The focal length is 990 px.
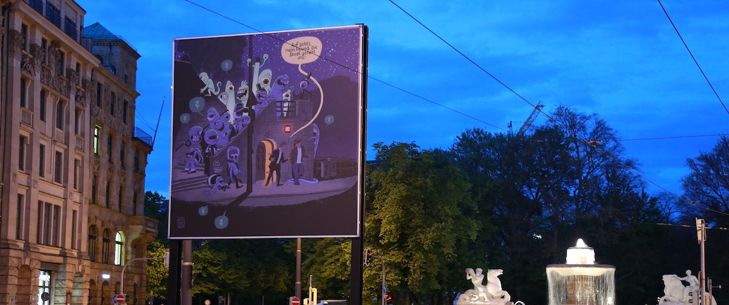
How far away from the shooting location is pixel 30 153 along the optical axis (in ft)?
164

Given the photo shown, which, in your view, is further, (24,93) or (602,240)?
(602,240)

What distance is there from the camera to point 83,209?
58.0 meters

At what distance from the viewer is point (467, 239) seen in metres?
66.3

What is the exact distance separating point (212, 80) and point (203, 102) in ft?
2.55

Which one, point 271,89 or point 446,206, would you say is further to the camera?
point 446,206

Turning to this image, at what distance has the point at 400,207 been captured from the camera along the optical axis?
5697cm

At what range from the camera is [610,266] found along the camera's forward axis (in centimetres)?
2655

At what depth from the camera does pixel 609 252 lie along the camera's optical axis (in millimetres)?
71688

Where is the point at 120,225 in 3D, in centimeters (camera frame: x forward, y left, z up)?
(6638, 1629, -487)

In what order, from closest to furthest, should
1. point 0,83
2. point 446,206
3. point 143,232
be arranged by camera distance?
point 0,83 < point 446,206 < point 143,232

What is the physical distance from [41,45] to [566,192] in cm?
3777

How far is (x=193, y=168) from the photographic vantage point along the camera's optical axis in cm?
3042

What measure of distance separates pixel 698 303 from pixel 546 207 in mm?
37712

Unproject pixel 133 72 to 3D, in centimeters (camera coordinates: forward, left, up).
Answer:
(7038, 1637, 569)

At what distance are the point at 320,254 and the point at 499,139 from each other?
20.0 metres

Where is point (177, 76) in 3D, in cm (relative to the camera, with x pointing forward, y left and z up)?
(3127, 589, 239)

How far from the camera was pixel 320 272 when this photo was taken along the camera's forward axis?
61.3 metres

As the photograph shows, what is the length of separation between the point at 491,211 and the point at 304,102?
1782 inches

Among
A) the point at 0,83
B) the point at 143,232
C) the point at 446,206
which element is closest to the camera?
the point at 0,83

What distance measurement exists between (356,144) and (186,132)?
5.43 meters

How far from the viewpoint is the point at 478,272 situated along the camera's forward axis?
2758cm

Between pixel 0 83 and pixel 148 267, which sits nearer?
pixel 0 83
